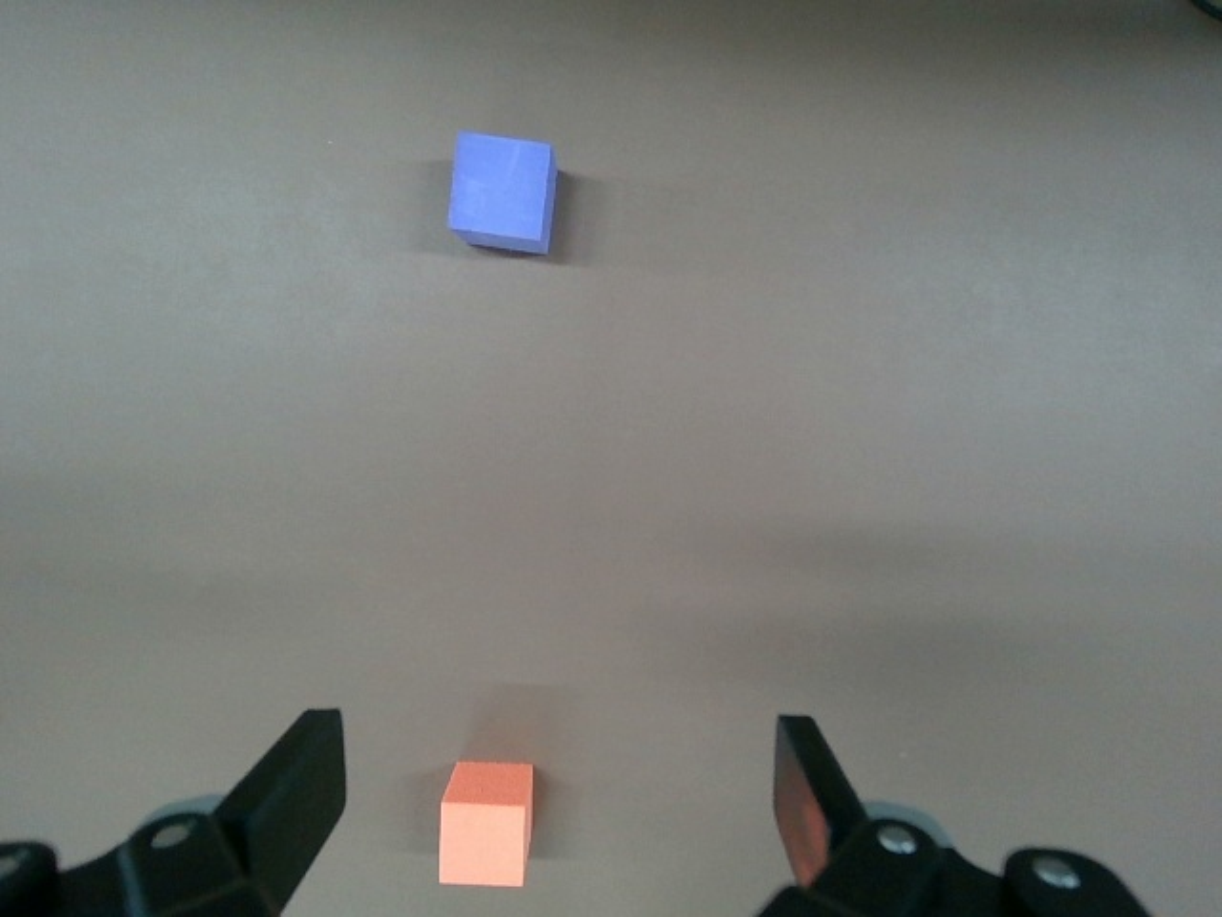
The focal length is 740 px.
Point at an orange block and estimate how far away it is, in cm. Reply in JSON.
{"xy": [485, 822], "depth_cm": 52.6}
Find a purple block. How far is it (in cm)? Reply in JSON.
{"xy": [505, 190], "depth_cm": 46.5}
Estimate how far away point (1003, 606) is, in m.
0.570
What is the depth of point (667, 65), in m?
0.514
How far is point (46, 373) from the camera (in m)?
0.532
